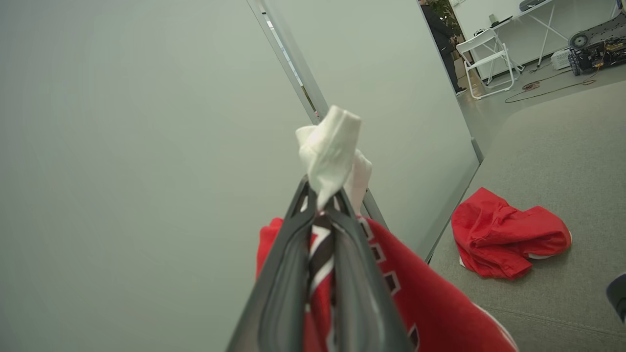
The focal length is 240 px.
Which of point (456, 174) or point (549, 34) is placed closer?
point (456, 174)

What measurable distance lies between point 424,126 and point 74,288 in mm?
1227

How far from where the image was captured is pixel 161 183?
45.2cm

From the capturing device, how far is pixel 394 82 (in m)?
1.010

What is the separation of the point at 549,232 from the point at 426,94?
93.4cm

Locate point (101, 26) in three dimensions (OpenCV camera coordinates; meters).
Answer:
(-0.400, -0.265, 0.420)

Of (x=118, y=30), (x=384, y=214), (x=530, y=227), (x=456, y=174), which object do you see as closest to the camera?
(x=530, y=227)

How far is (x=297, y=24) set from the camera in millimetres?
733

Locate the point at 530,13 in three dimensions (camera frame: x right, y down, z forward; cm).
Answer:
(282.1, -202.6, 294.0)

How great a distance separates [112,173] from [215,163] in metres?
0.182

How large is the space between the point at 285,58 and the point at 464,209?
1.985 feet

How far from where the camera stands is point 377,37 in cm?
98.9

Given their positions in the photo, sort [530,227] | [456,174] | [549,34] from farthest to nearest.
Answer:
[549,34] > [456,174] > [530,227]

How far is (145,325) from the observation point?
0.404 metres

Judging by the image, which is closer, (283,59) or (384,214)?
(283,59)

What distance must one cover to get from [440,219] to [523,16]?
3702 millimetres

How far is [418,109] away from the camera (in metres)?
1.091

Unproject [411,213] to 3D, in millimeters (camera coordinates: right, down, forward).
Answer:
(383, 180, 936)

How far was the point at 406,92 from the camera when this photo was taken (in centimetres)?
105.1

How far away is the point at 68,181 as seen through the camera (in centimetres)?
36.6

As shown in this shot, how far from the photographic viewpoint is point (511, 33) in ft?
10.439

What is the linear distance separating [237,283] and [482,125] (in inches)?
109.12

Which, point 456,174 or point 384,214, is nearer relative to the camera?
point 384,214
